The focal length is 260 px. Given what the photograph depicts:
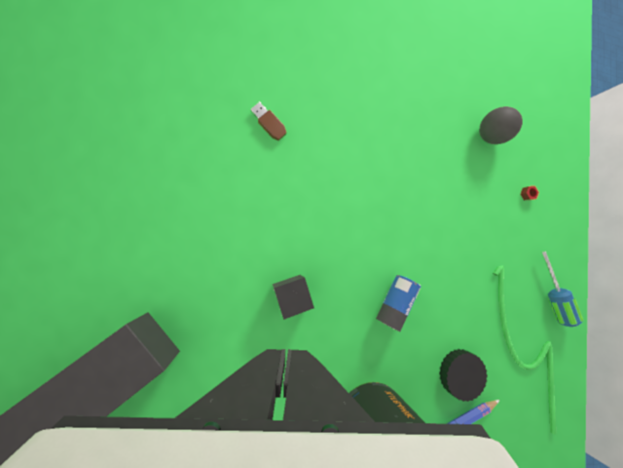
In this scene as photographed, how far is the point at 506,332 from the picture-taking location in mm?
294

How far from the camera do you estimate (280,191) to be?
25.9cm

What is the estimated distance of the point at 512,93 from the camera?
32.4cm

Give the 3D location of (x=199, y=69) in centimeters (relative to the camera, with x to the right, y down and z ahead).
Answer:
(-10.9, -15.9, 25.2)

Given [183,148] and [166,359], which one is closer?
[166,359]

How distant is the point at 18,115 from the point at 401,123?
35.8cm

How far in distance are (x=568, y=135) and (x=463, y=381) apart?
1.114ft

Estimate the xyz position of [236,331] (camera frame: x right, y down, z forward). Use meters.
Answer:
(-0.071, 0.091, 0.243)

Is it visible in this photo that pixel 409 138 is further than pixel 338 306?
Yes

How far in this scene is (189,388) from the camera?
23.2cm

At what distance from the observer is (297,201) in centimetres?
26.2

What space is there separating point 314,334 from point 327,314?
23 millimetres

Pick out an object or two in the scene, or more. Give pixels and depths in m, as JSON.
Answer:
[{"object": "screwdriver", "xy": [563, 301], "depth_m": 0.296}, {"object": "cap", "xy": [463, 374], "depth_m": 0.272}, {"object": "plug", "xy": [269, 122], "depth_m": 0.253}, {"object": "ball", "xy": [500, 125], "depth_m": 0.277}, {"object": "battery", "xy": [398, 302], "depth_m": 0.250}, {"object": "block", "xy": [293, 296], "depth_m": 0.227}]

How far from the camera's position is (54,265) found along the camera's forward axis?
0.218 m

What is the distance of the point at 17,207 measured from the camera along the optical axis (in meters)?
0.216

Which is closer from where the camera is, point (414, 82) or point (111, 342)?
point (111, 342)

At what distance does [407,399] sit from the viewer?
0.890 feet

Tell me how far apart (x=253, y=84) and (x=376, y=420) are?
32.4 centimetres
